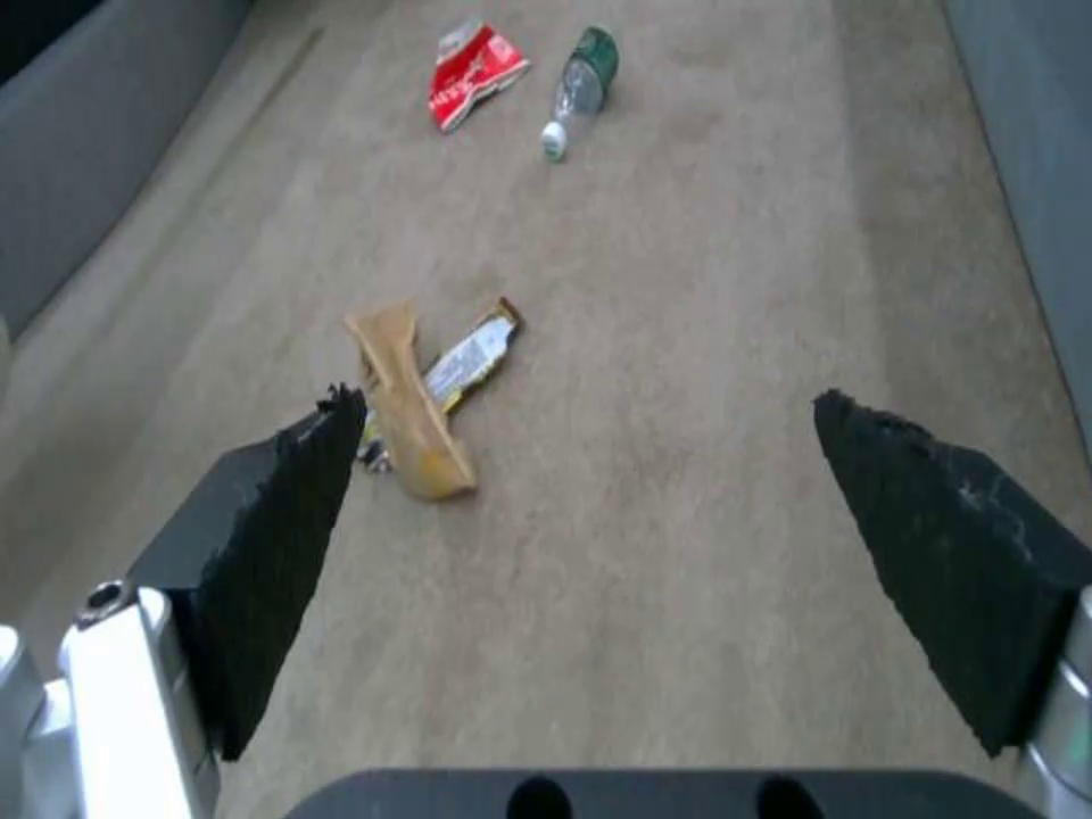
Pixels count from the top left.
Along its longest axis, the red-and-white packet at 476,74 measures 14.7 cm.
In the real scene, the small bottle at 581,90 and the shiny snack wrapper at 465,360 are separated by 33.9 cm, point to point.
Between the crumpled tan paper at 405,405 and the small bottle at 581,90, the lens is nearest to the crumpled tan paper.
Measured point to point, the red-and-white packet at 476,74 and the crumpled tan paper at 405,405 are 53.1 cm apart.
